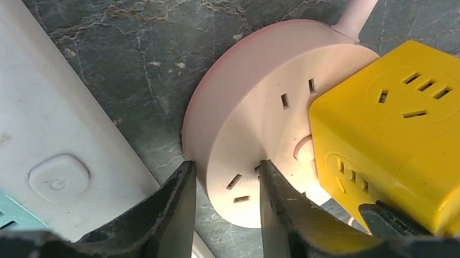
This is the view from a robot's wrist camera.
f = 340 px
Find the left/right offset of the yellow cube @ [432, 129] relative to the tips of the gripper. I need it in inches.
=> 2.7 to the right
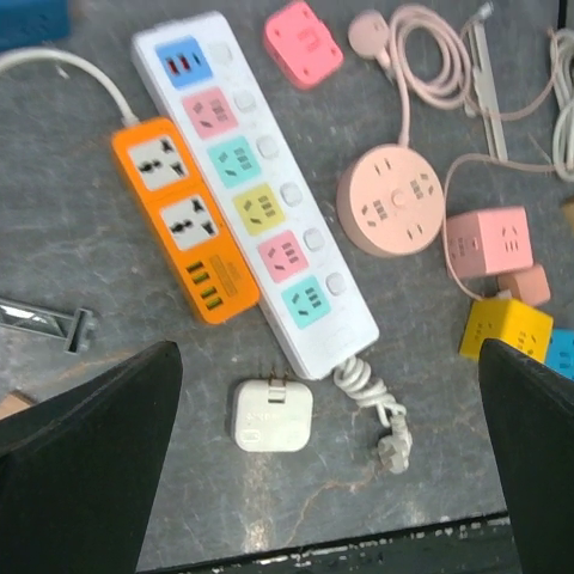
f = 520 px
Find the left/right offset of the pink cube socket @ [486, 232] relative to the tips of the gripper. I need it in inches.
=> 5.6 to the right
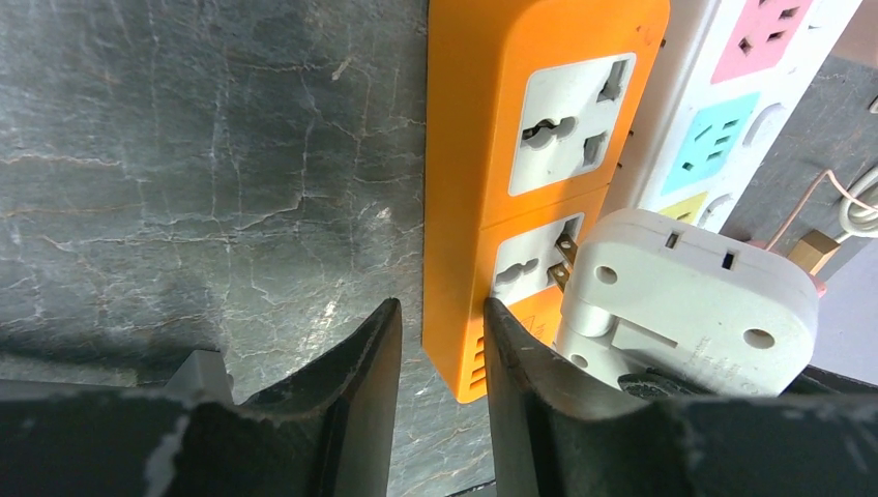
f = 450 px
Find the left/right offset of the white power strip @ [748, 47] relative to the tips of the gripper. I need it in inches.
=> 3.6 to the right
